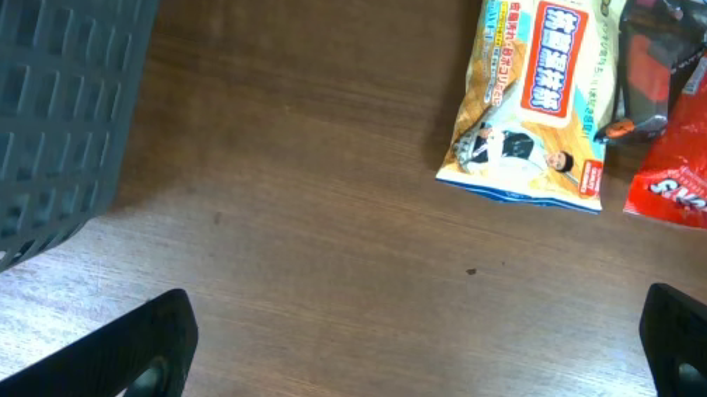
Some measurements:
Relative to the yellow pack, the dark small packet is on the right in the image.
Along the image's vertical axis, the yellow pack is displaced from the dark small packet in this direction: down.
